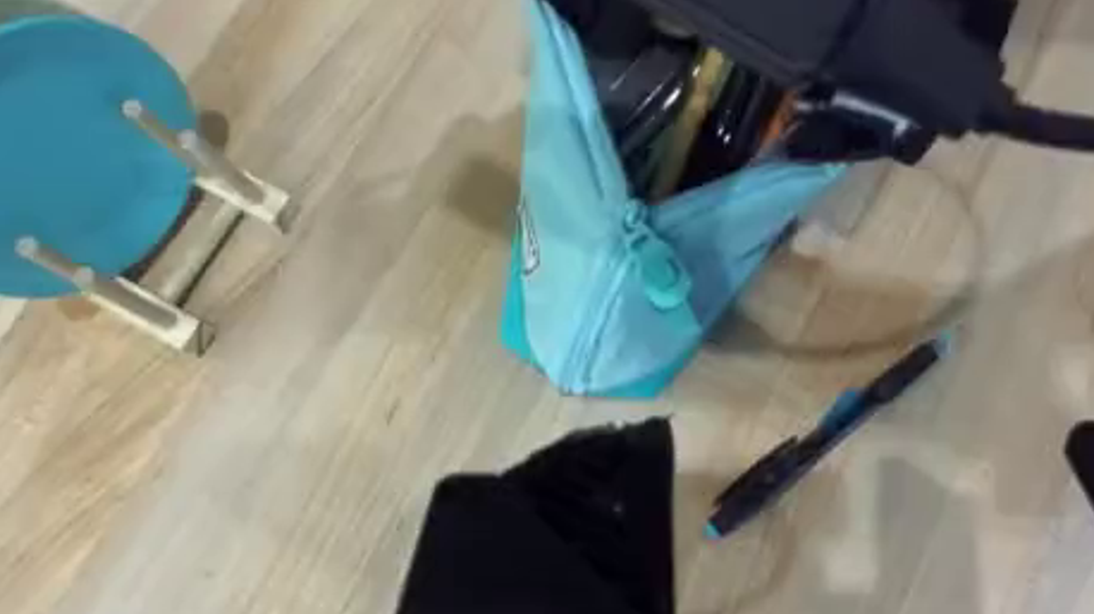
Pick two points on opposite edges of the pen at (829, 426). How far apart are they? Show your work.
Physical size ≈ 13.5 cm
Opposite edges: (705, 533), (932, 339)
Size in pixels = sqrt((932 - 705)^2 + (533 - 339)^2) = 299 px
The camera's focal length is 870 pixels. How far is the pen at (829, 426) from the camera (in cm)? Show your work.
Depth = focal length * physical size / size in pixels = 870 * 13.5 / 299 = 39.3 cm
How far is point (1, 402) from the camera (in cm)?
38.6
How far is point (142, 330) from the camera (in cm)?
39.5
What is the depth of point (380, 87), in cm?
42.3
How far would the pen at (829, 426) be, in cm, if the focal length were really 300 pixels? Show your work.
Depth = focal length * physical size / size in pixels = 300 * 13.5 / 299 = 13.5 cm
